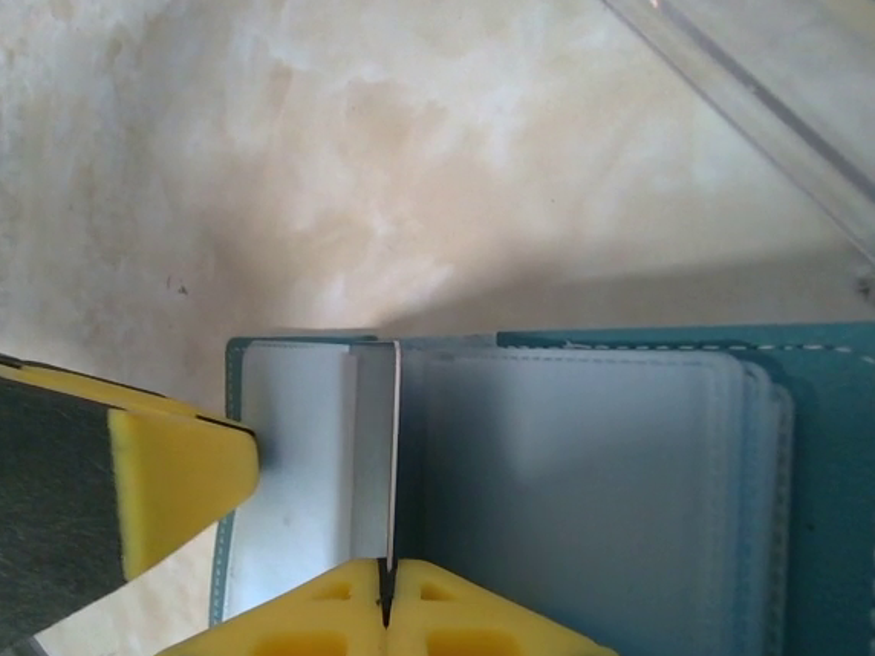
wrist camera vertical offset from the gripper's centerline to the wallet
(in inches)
Up 0.9 inches.

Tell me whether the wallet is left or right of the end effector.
Right.

